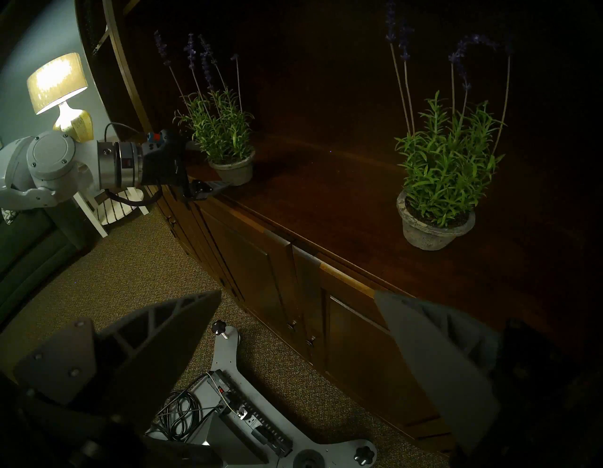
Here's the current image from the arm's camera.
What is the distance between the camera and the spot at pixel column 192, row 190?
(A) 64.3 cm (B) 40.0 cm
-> B
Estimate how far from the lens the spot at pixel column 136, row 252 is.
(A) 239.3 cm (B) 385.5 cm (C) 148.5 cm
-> C
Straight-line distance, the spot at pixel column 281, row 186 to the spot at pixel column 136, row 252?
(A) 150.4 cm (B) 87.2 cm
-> A
